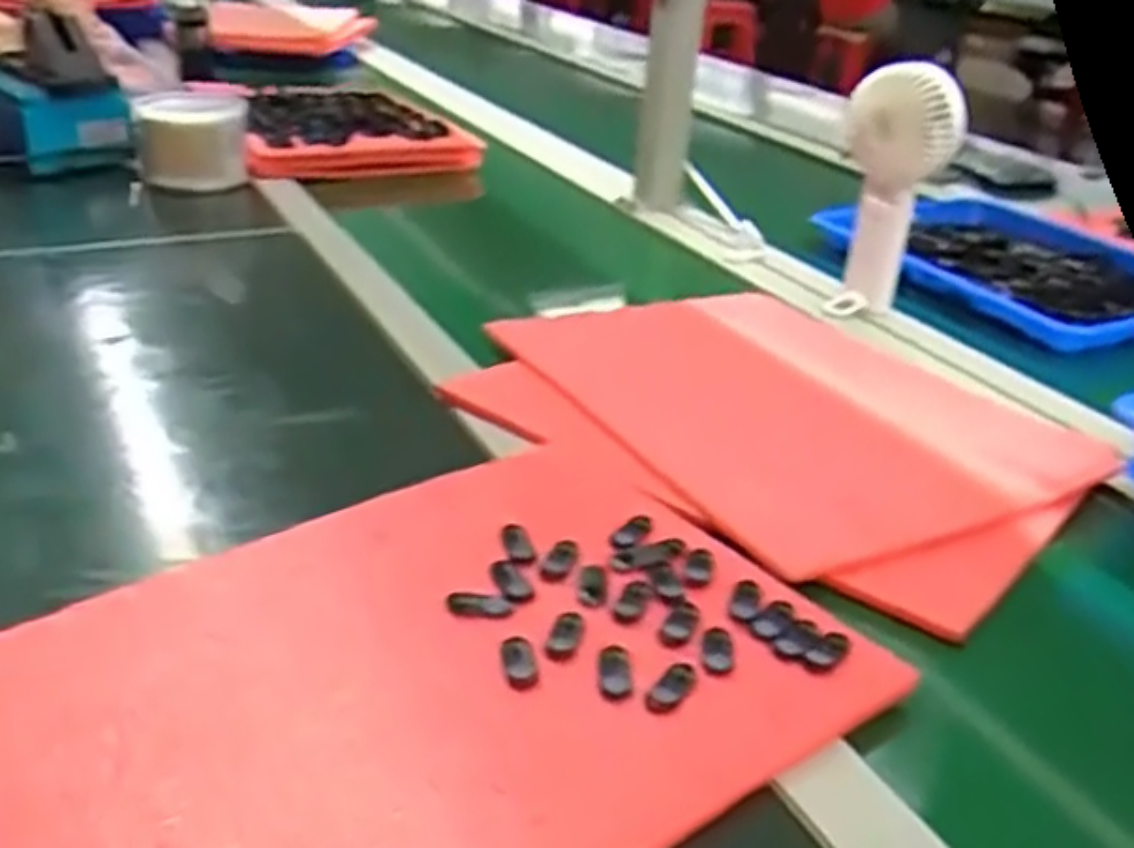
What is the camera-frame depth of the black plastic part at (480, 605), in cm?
50.8
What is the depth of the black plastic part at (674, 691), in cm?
46.1
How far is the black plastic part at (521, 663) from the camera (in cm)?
47.0
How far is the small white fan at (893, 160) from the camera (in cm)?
89.8
